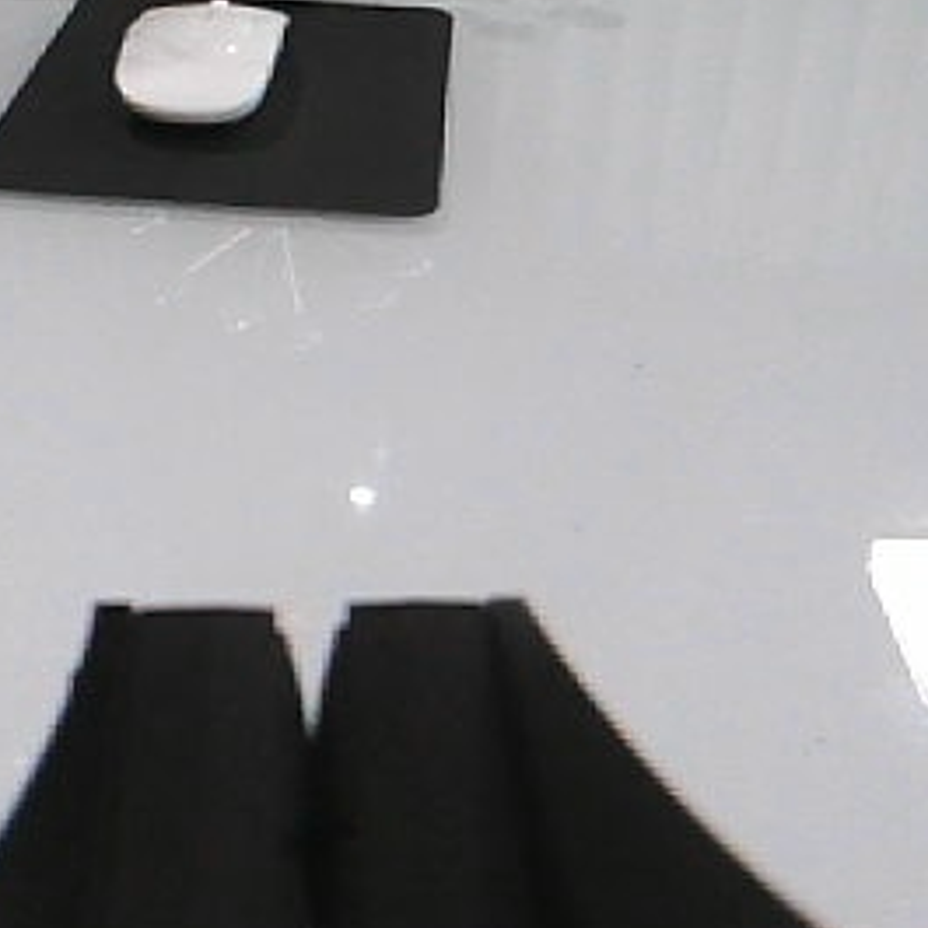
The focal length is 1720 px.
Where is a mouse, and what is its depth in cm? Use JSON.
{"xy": [197, 61], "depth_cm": 63.7}
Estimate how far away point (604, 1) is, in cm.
77.6
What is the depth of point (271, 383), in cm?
48.2
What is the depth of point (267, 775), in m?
0.098
